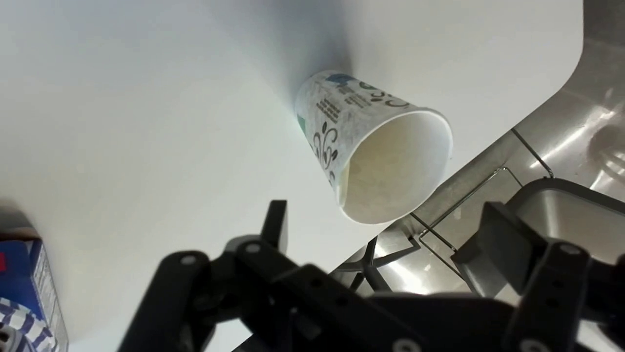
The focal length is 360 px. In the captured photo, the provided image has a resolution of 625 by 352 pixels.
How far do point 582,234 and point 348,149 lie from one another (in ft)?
4.560

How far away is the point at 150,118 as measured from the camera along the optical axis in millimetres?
267

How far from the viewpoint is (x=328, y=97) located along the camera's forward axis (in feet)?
0.851

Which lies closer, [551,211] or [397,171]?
[397,171]

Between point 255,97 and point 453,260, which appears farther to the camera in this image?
point 453,260

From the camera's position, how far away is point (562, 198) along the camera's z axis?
45.96 inches

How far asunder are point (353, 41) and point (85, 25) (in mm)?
192

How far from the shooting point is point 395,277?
6.716 ft

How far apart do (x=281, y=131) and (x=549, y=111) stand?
1.961m

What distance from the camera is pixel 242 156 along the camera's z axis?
31.9cm

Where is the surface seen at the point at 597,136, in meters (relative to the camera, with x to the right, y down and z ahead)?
(1.670, -0.238, 2.128)

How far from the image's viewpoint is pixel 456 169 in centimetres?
45.4

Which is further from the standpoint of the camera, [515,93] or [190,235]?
[515,93]

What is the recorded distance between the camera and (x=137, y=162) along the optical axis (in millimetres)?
283

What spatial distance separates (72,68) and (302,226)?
0.836 feet

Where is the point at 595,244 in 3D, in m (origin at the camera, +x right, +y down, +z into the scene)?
(0.960, 0.231, 1.231)

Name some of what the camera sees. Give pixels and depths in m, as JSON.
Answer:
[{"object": "pale strip", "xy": [343, 188], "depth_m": 0.228}]

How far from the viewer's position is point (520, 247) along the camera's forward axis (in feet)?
0.426
